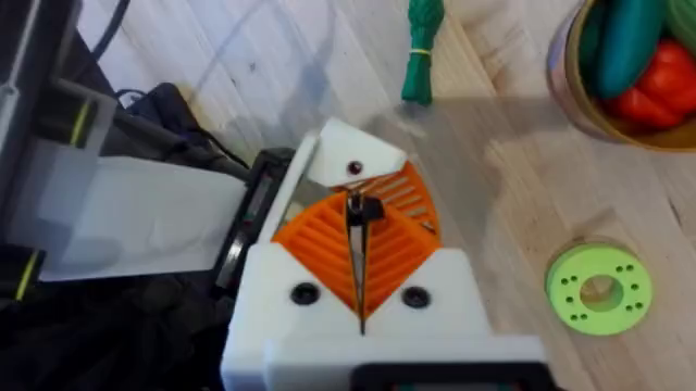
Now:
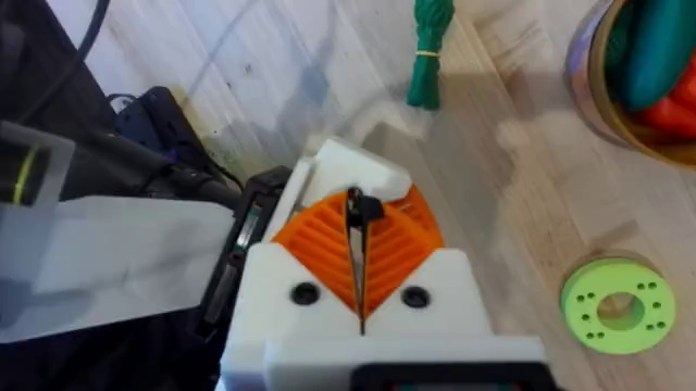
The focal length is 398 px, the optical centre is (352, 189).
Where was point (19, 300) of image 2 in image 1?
[62, 242]
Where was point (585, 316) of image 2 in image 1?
[569, 298]
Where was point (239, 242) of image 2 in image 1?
[249, 211]
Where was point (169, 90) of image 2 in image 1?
[176, 87]
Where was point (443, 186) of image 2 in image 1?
[435, 176]
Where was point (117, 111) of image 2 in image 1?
[125, 106]
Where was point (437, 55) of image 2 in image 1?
[429, 54]
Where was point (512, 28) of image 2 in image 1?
[498, 30]
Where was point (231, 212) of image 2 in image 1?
[242, 182]
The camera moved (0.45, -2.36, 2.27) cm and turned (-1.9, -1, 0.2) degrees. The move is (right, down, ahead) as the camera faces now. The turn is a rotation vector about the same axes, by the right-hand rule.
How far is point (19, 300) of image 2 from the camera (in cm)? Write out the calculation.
In image 1: (62, 242)
Lens distortion: small
Without the rotation = (62, 242) rotated by (1.9, 1, -0.2) degrees = (74, 229)
Shift in y = 229 - 300 = -71 px
Pixels from centre = 229 - 189 = 40 px
Depth = (focal length * move down - pixels from centre * move ahead) / shift = (398 * (-2.36) - 40 * 2.27) / (-71) = (-939.28 - 90.8) / (-71) = -1030.08 / (-71) = 14.5 cm
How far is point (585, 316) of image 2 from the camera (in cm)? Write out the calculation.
In image 1: (569, 298)
Lens distortion: small
Without the rotation = (569, 298) rotated by (1.9, 1, -0.2) degrees = (577, 284)
Shift in y = 284 - 316 = -32 px
Pixels from centre = 284 - 189 = 95 px
Depth = (focal length * move down - pixels from centre * move ahead) / shift = (398 * (-2.36) - 95 * 2.27) / (-32) = (-939.28 - 215.65) / (-32) = -1154.93 / (-32) = 36.1 cm
